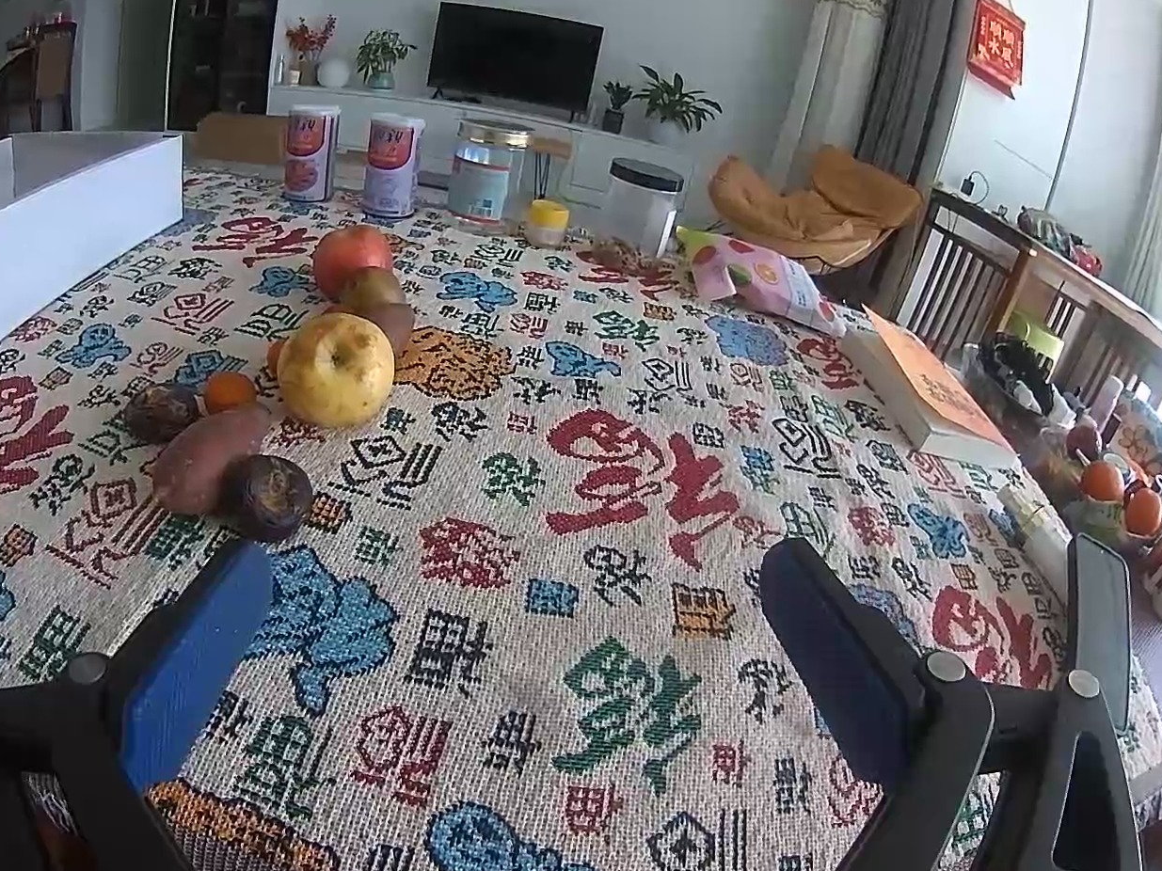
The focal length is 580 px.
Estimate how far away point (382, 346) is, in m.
0.31
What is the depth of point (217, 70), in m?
2.77
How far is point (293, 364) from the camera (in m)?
0.29
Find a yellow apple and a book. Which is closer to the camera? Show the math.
Yellow apple: pixel (339, 358), depth ≈ 30.2 cm
Book: pixel (914, 384), depth ≈ 44.0 cm
Compare the depths: 30.2 < 44.0
Answer: yellow apple
